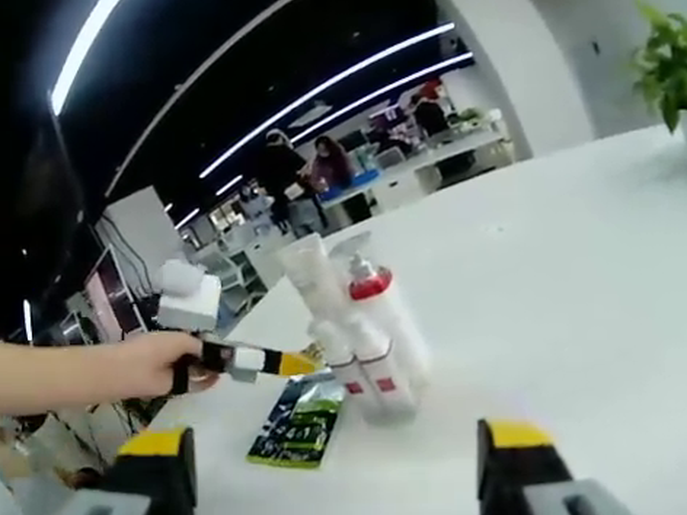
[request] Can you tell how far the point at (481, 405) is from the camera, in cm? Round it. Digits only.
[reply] 23
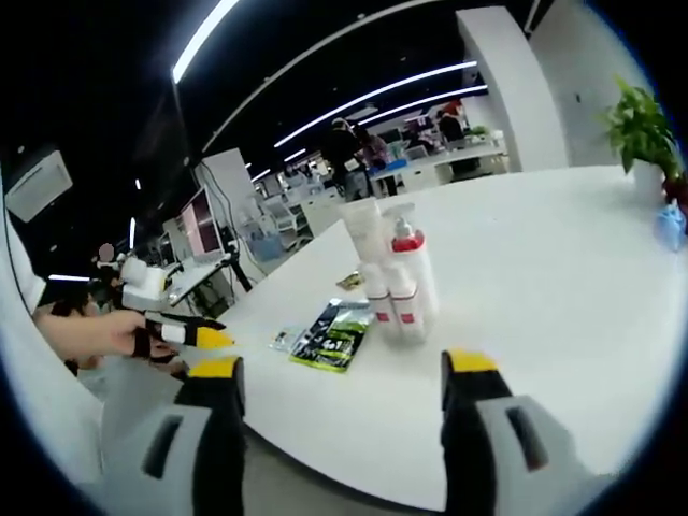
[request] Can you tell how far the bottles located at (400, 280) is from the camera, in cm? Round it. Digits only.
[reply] 24
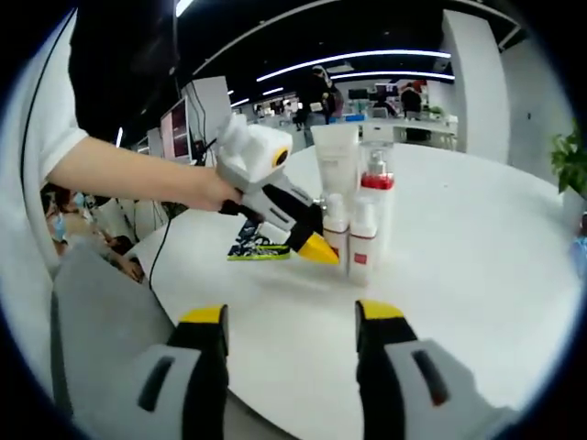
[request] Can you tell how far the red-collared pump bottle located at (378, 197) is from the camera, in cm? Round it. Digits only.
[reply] 19
